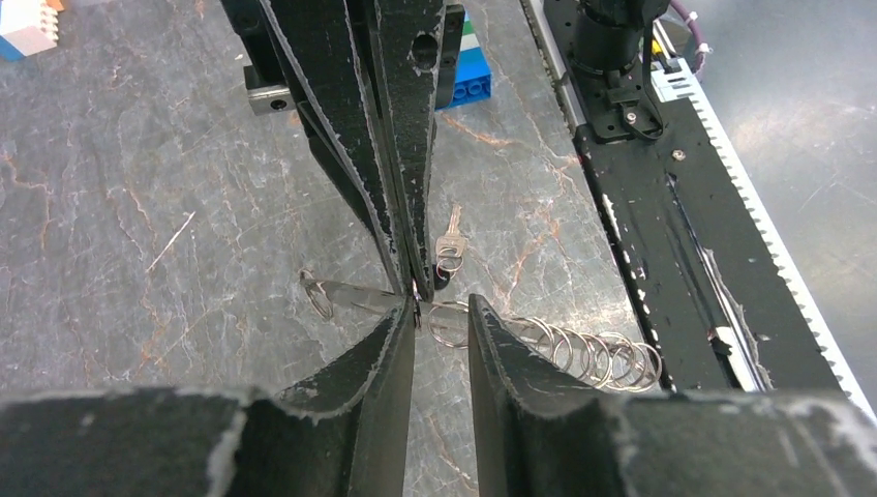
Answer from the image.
How far back from the lens is the key (centimetres)? Tell me briefly. The key lies at roughly 39 centimeters from the camera.
For the key, what's the left/right correction for the gripper (centimetres)? Answer in a sentence. I need to move sideways to line up with the key, and the move is 1 centimeter to the right.
